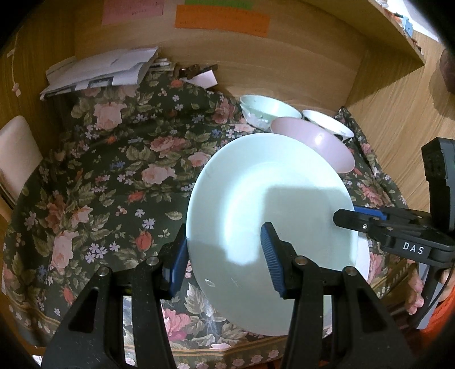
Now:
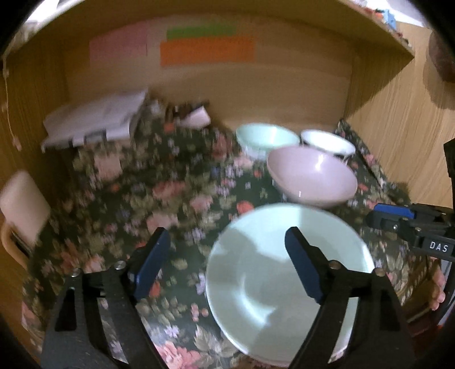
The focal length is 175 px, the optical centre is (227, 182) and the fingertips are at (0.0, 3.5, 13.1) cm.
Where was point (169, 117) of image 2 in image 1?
[177, 74]
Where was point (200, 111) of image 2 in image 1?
[208, 73]
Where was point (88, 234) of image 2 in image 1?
[78, 185]
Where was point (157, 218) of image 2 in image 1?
[153, 171]
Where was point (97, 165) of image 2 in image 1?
[97, 114]
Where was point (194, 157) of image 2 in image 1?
[195, 117]
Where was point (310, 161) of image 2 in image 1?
[311, 136]
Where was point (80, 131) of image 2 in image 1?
[85, 79]
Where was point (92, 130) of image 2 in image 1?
[98, 77]
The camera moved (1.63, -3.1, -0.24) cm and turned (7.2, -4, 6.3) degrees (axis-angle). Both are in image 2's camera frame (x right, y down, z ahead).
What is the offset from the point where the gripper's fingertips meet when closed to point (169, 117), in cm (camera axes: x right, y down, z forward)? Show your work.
Same point in image 1: (177, 74)
Lens distortion: too large to triangulate
Estimated depth ≈ 30.4 cm
Right of the camera ≈ -11.0 cm
Down from the camera ≈ -12.5 cm
Offset = (right, down, depth) - fingertips = (-11.0, -12.5, 30.4) - (0.0, 3.5, 13.1) = (-11.0, -16.0, 17.3) cm
Between the fingers? no
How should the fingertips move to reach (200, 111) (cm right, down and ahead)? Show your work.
Same point in image 1: (208, 73)
Lens distortion: too large to triangulate
Estimated depth ≈ 32.3 cm
Right of the camera ≈ -5.3 cm
Down from the camera ≈ -14.2 cm
Offset = (right, down, depth) - fingertips = (-5.3, -14.2, 32.3) - (0.0, 3.5, 13.1) = (-5.3, -17.7, 19.2) cm
Between the fingers? no
